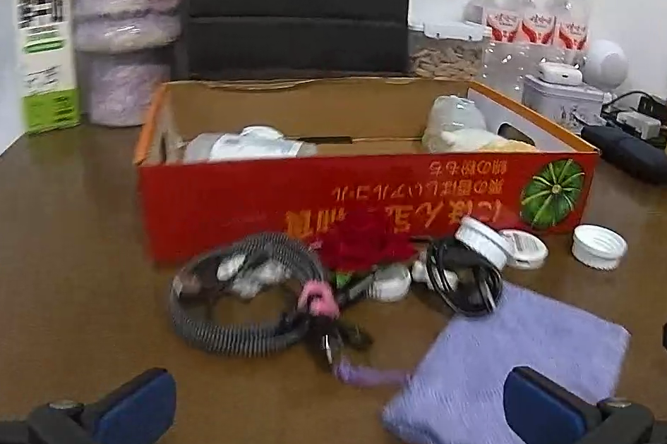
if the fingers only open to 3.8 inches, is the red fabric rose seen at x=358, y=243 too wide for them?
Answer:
no
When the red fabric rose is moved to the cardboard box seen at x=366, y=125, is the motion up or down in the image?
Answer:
up
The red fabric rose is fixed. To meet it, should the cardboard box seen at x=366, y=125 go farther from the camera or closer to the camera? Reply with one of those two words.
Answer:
closer
